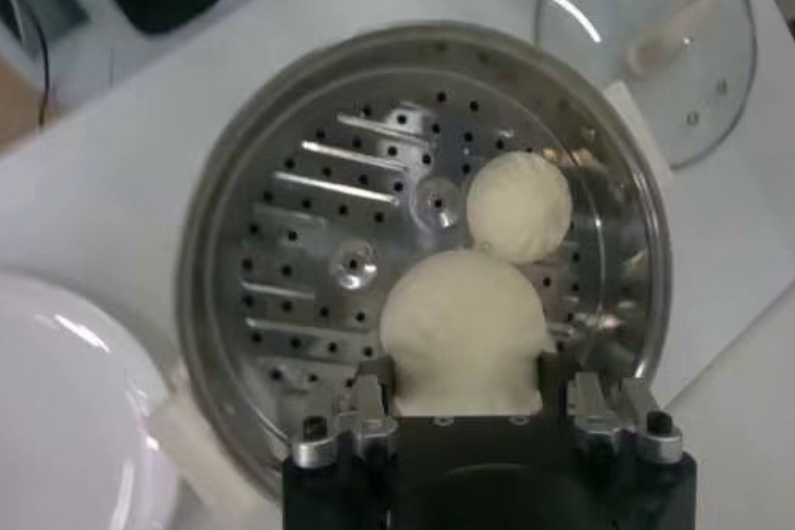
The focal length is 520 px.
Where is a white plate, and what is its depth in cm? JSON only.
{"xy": [27, 405], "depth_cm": 42.6}
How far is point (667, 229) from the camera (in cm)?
34.0
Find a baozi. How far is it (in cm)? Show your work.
Location: (518, 205)
Edge pixels: (467, 207), (572, 207)
Apparent size = 572 - 467 = 105 px
Real size: about 7.0 cm
Depth = focal length * real size / apparent size = 520 * 7.0 / 105 = 34.7 cm
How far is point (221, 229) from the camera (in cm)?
33.0
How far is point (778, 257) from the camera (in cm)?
63.5
